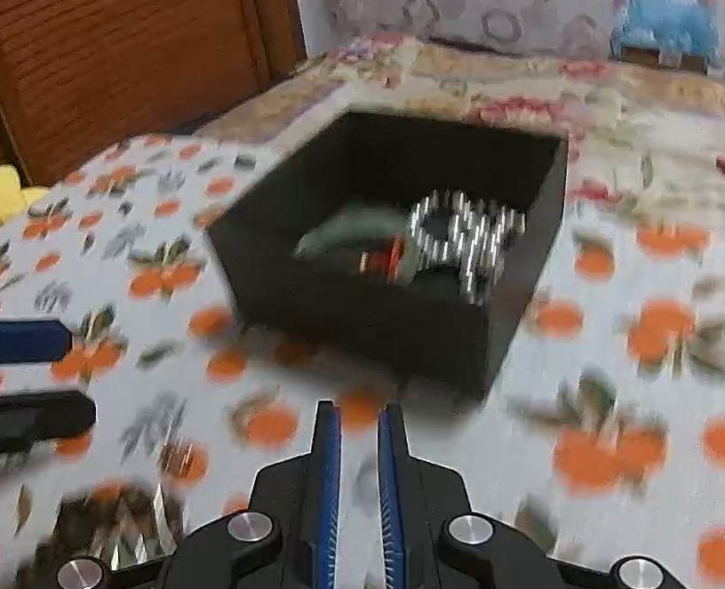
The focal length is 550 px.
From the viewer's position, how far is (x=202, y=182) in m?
0.384

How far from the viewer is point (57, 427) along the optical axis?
0.150 meters

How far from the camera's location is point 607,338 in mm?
224

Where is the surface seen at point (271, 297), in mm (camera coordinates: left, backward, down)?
(40, -236, 1)

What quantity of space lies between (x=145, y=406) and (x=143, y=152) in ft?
0.968

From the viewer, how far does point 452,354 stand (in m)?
0.200

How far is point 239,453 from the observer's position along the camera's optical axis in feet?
0.686

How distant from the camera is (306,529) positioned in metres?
0.080

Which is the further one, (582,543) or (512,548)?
(582,543)

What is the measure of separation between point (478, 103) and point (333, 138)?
93.5 cm

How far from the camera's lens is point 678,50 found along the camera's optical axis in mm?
1475

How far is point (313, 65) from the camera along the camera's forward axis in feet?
4.360

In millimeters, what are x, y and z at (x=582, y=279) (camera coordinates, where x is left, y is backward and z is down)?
(-107, -253, -7)

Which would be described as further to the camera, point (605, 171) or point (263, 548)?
point (605, 171)

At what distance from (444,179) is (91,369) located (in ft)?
0.704

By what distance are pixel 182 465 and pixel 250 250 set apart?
0.092 metres

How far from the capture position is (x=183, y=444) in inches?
8.45

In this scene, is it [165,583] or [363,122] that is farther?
[363,122]

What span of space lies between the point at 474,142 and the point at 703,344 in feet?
0.501

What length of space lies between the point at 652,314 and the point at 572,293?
40 mm

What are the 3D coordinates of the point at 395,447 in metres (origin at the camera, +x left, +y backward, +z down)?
(-0.006, -0.103, 0.030)

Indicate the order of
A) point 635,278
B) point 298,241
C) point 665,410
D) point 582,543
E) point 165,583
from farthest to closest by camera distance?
point 298,241, point 635,278, point 665,410, point 582,543, point 165,583

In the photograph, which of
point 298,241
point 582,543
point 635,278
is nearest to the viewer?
point 582,543
